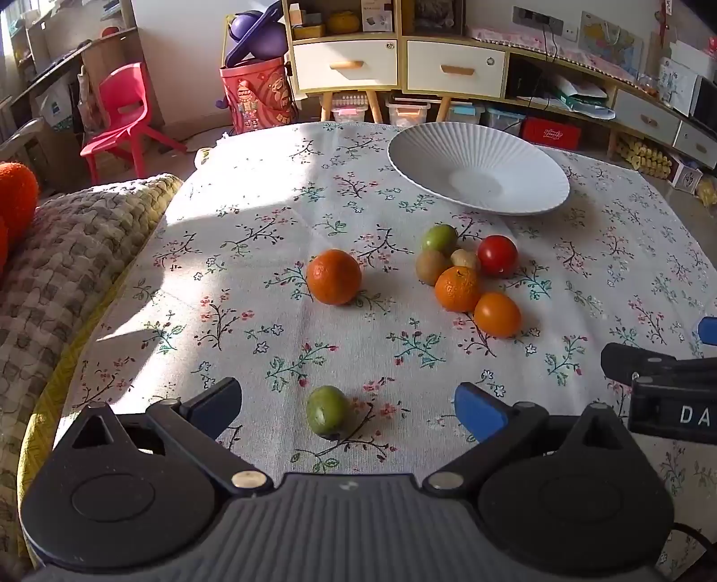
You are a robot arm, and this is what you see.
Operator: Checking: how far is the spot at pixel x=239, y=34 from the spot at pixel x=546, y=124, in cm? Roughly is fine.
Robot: 126 centimetres
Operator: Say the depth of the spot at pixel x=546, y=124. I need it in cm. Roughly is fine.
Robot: 106 centimetres
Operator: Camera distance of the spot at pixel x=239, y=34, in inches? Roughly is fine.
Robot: 34 inches
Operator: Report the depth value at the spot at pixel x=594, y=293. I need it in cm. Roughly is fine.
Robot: 25 centimetres
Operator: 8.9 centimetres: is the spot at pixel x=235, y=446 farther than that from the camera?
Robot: yes
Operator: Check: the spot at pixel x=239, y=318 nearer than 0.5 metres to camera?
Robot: yes
